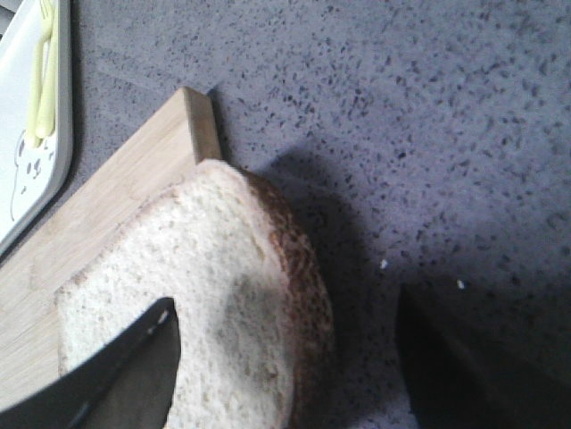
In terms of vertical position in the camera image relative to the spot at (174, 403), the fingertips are further up.
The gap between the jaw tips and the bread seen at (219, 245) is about 3.8 cm.
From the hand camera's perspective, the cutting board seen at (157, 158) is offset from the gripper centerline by 1.7 cm up.
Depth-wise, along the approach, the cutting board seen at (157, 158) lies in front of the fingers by 10.7 cm.
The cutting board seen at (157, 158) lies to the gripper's left.
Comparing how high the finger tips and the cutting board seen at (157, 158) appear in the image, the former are lower.
